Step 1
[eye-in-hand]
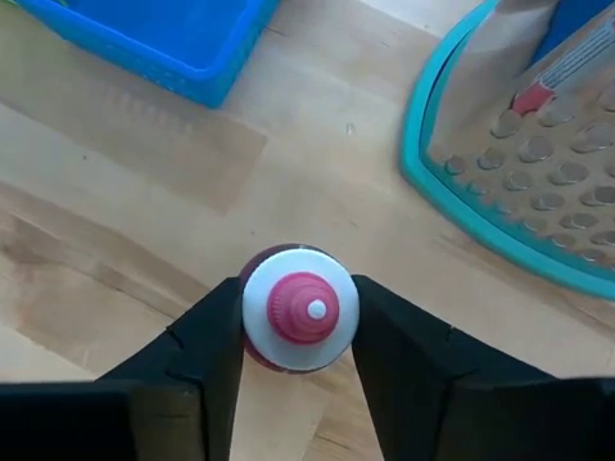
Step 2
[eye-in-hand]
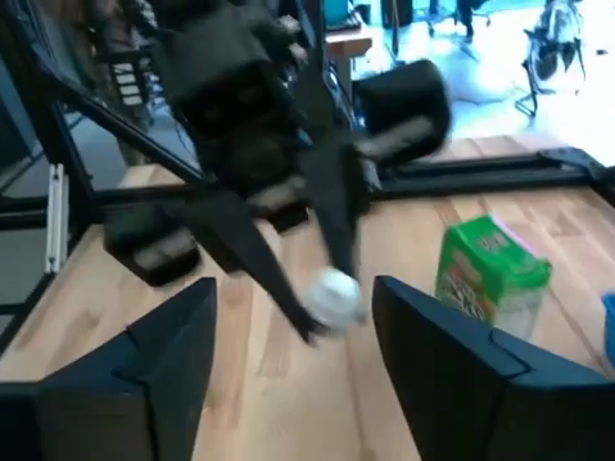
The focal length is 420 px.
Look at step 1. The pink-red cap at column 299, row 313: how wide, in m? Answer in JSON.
{"answer_m": 0.016}
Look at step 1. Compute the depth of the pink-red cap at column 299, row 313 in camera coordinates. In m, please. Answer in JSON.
{"answer_m": 0.090}
